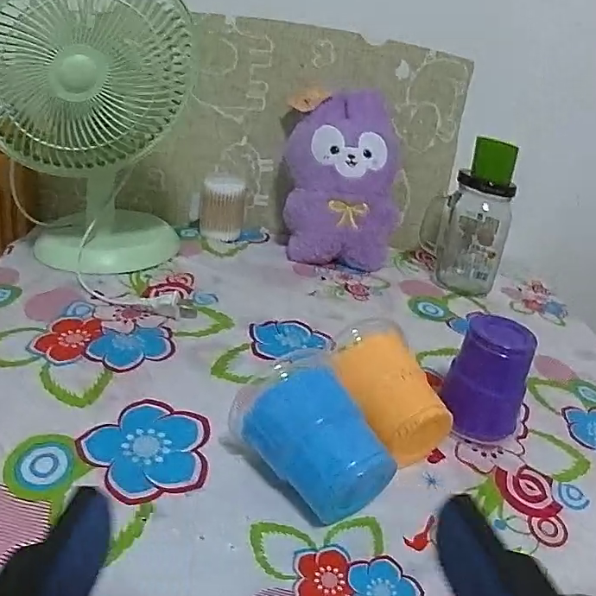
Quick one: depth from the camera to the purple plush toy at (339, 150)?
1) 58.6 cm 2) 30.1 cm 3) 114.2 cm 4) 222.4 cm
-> 1) 58.6 cm
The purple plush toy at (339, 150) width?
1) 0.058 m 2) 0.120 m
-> 2) 0.120 m
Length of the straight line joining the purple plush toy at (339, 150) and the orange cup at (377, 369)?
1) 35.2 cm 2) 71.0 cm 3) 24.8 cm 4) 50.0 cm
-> 1) 35.2 cm
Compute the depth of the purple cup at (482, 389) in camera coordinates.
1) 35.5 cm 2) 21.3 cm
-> 1) 35.5 cm
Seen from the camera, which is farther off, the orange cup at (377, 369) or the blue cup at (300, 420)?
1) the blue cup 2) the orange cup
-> 2) the orange cup
